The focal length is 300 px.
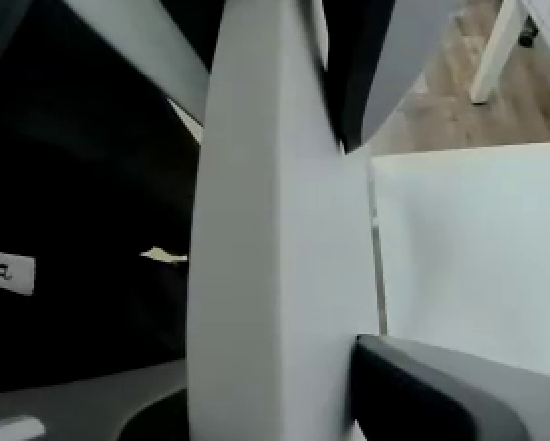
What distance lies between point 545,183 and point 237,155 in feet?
1.79

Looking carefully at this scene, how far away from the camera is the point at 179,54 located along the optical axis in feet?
0.23

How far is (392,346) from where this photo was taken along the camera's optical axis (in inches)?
3.72

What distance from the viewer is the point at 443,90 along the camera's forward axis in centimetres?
85.3

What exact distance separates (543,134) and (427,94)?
42.1cm

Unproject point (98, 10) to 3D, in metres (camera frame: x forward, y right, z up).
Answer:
(0.057, -0.043, 0.047)

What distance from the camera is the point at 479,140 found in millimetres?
786

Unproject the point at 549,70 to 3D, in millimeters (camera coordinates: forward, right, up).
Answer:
(740, 997, 540)

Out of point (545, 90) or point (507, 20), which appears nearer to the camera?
point (507, 20)

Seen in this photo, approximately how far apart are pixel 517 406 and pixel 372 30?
0.09 meters

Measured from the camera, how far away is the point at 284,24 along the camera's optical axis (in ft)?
0.23

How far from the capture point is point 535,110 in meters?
0.74

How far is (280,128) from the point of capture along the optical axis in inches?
2.47

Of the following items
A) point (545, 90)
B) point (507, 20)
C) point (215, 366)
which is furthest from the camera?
point (545, 90)

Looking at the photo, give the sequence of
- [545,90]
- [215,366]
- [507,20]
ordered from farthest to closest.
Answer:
[545,90] > [507,20] > [215,366]

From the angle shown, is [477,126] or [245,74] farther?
[477,126]

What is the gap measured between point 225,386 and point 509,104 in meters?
1.14

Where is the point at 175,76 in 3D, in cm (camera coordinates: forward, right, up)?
(7.5, -2.8, 3.8)

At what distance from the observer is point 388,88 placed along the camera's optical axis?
7.7cm

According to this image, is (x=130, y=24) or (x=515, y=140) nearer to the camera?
(x=130, y=24)

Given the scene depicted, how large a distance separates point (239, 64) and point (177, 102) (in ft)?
0.07

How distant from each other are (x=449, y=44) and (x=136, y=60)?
4.007ft

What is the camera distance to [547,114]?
2.370 feet
